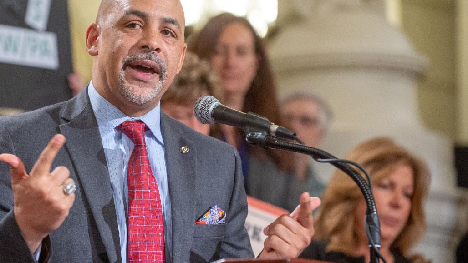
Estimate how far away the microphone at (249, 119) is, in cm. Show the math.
Edges: (193, 114), (294, 132)
Real size across the view: about 24.9 cm
Size in the image = sqrt((294 - 193)^2 + (132 - 114)^2) = 103 px
Focal length: about 1630 px
Depth = focal length * real size / size in the image = 1630 * 24.9 / 103 = 394.0 cm
